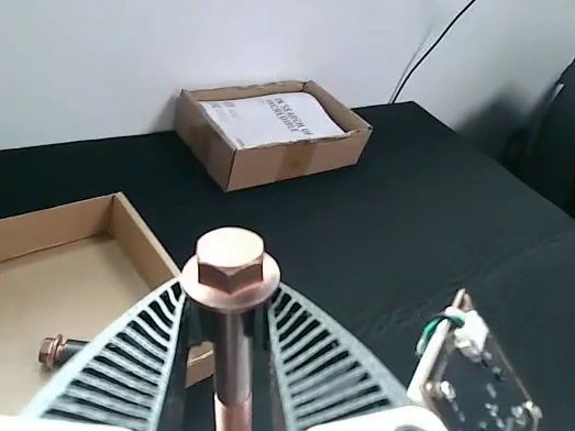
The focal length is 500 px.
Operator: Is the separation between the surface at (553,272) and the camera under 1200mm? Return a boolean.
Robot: True
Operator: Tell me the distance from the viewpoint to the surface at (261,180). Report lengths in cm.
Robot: It's 53.1cm away.
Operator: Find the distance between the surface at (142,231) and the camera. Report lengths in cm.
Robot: Around 36.1cm.
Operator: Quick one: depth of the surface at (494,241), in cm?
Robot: 59.7cm.
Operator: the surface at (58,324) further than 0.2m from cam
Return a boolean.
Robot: True
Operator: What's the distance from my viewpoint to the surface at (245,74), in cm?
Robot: About 55.5cm.
